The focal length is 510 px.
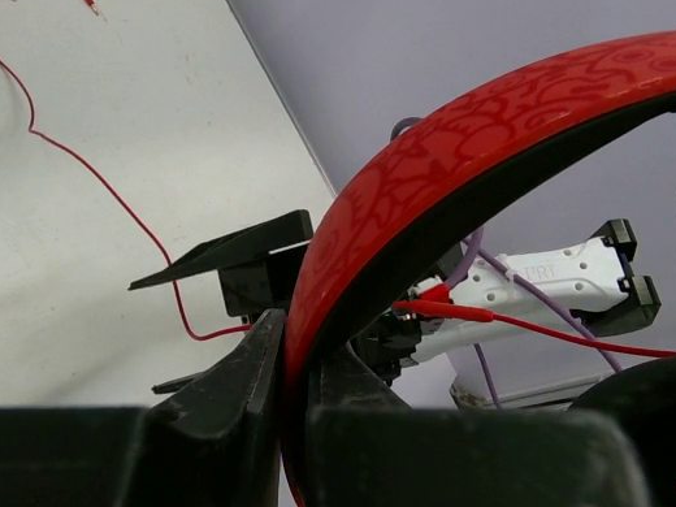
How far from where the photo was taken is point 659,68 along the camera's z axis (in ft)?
0.27

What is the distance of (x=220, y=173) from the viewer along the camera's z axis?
27.98 inches

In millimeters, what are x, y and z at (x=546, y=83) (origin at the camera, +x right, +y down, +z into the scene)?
(36, -29, 89)

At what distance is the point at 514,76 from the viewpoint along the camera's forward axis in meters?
0.10

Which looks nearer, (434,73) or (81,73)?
(81,73)

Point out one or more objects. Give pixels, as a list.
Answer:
- band (291, 369)

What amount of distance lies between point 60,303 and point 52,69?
0.919ft

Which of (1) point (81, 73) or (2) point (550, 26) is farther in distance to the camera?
(2) point (550, 26)

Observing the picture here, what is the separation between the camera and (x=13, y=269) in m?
0.46

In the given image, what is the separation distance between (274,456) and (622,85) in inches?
3.41

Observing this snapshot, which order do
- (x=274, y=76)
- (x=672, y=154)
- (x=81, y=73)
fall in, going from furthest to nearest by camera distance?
(x=274, y=76)
(x=672, y=154)
(x=81, y=73)

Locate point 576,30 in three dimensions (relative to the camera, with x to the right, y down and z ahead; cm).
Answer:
(32.6, -30.5, 71.0)

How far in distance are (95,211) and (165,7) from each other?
1.270 feet

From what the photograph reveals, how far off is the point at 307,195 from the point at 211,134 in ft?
0.63

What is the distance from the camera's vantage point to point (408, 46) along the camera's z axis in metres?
0.82

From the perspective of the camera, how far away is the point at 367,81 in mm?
874

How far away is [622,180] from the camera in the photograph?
0.73 meters

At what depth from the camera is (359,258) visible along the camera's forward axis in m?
0.09
